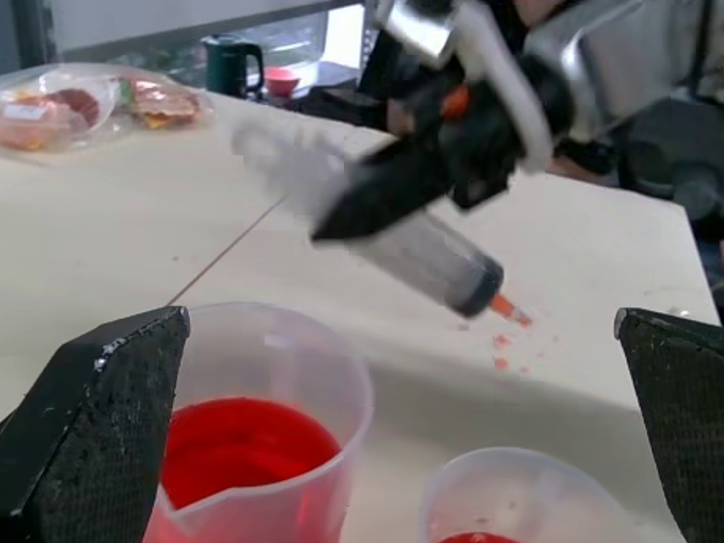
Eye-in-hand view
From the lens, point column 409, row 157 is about 25.9 cm away.
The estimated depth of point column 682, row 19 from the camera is 26.7 cm.
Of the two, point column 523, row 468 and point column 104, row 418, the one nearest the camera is point column 104, row 418.
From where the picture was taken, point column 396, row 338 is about 41.5 cm away.
